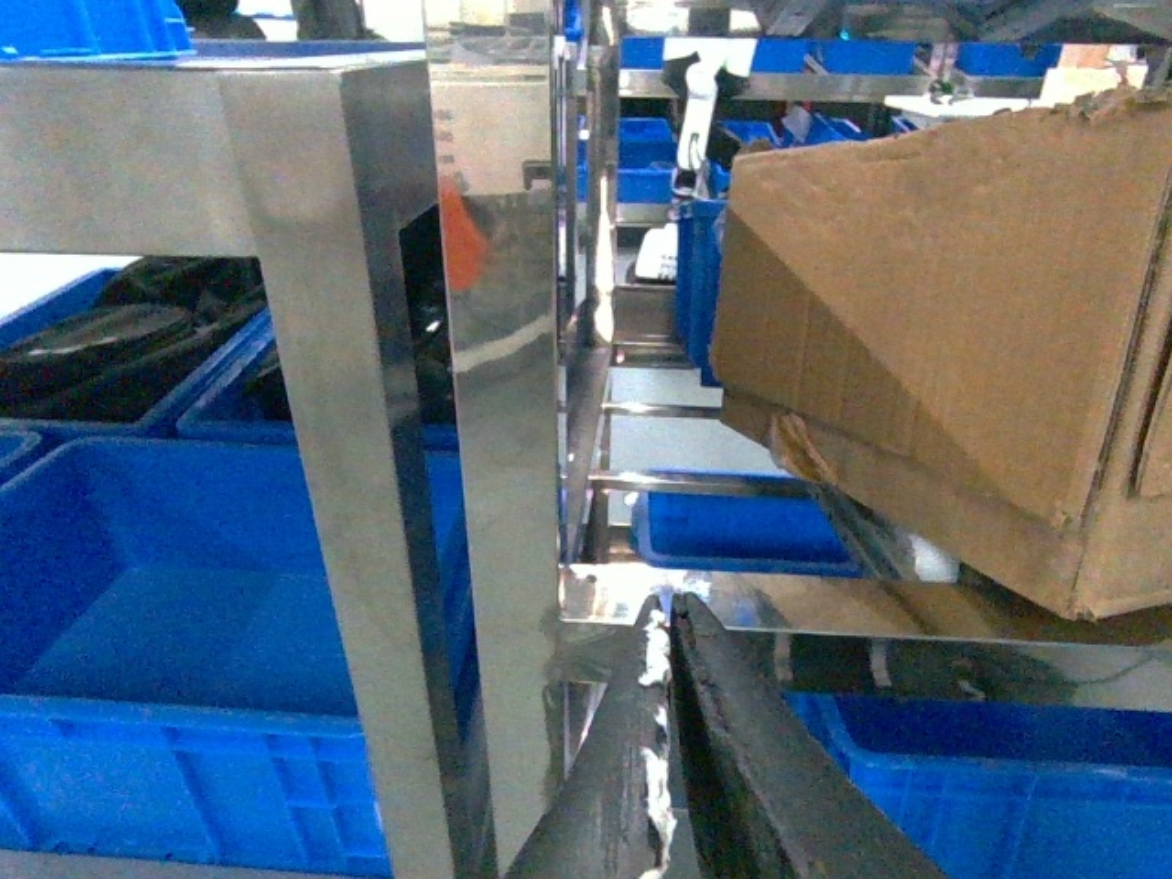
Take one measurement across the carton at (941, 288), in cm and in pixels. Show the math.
True size ~ 19.4 cm
Opposite edges: (941, 125), (941, 548)
Size in the image = 548 - 125 = 423 px
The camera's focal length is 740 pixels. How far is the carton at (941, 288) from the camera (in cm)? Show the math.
Depth = focal length * true size / size in the image = 740 * 19.4 / 423 = 33.9 cm
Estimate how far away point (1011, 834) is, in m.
0.572
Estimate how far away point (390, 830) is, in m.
0.423
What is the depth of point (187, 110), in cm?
23.1
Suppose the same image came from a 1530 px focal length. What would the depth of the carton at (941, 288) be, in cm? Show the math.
Depth = focal length * true size / size in the image = 1530 * 19.4 / 423 = 70.2 cm
